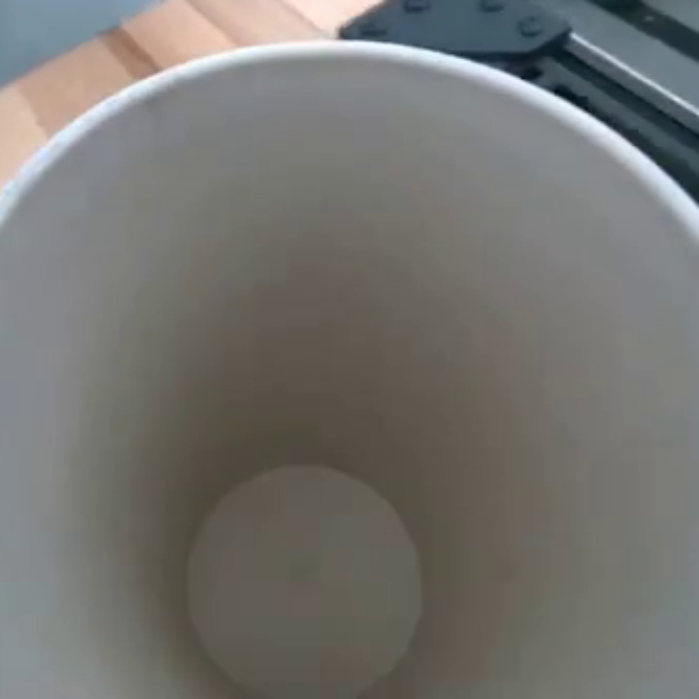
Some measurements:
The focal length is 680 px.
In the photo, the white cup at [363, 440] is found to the right of the gripper.
